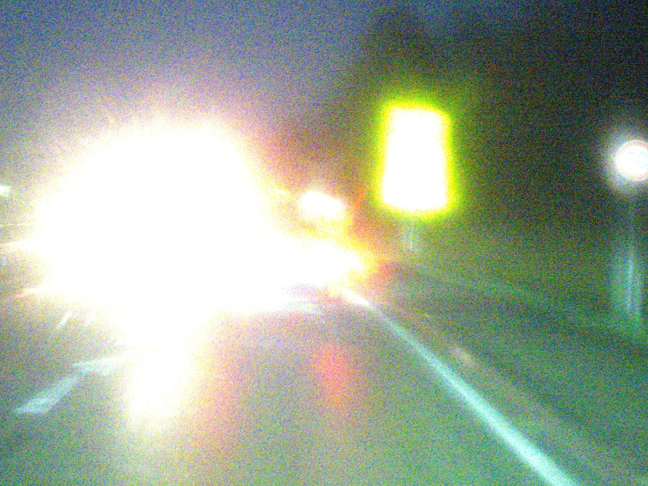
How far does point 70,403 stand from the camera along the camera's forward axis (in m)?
12.7

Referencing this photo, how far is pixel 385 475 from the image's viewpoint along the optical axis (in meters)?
8.93

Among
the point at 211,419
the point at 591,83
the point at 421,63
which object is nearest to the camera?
the point at 211,419

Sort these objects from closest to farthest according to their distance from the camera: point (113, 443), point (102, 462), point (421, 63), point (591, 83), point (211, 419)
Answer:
1. point (102, 462)
2. point (113, 443)
3. point (211, 419)
4. point (591, 83)
5. point (421, 63)

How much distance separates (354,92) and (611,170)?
3427 cm

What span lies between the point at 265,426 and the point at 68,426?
1.43 metres

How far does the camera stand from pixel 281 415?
38.3 feet

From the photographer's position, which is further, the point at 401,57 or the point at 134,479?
the point at 401,57

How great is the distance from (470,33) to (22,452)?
47634 mm

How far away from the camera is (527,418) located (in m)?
11.3

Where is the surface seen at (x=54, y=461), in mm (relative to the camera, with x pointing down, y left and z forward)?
(1366, 1698, 9585)

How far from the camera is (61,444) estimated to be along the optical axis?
10120mm

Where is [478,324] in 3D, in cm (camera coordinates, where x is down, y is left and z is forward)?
(299, -568, 5619)

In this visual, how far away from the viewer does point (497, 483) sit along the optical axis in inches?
350

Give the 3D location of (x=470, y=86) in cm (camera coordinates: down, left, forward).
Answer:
(-571, -539, 5615)

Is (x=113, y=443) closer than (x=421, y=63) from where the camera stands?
Yes

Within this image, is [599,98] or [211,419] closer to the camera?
[211,419]

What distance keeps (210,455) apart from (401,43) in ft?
156

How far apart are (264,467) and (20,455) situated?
161cm

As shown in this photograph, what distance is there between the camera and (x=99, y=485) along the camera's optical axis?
8.68 metres

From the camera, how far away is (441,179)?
56.4m

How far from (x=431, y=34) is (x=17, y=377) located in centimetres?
4340

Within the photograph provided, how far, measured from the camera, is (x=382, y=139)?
56.4 meters
